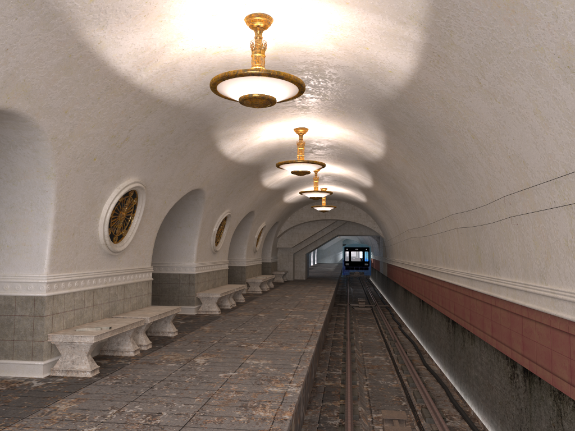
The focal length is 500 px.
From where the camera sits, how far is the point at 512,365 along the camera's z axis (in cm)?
619

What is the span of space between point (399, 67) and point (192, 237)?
770 centimetres

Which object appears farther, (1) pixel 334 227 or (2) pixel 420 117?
(1) pixel 334 227

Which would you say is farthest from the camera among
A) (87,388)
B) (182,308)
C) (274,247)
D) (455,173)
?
(274,247)

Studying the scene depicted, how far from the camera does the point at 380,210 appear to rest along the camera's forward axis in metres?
18.6

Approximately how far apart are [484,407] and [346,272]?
30.6 metres

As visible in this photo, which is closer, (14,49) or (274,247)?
(14,49)

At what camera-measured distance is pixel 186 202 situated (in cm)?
1151

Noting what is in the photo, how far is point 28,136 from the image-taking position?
5.34m

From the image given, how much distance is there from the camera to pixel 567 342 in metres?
4.40

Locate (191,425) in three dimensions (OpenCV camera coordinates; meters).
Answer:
(-0.85, 1.86, 4.40)

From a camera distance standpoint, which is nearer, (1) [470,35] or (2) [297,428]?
(1) [470,35]

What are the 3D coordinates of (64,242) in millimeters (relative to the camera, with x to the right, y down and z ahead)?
(-2868, 344, 6415)

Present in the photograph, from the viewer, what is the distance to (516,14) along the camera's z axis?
3360mm

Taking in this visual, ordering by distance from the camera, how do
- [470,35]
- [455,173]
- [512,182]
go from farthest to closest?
1. [455,173]
2. [512,182]
3. [470,35]

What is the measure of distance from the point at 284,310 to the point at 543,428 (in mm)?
8143

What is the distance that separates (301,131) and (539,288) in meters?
5.98

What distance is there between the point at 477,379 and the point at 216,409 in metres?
4.79

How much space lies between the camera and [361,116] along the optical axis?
8.26 m

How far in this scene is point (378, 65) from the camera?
5.84 meters

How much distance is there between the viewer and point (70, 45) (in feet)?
15.2

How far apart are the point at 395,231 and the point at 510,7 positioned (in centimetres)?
1492

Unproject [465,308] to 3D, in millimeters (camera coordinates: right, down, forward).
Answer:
(2938, 1541, 8207)
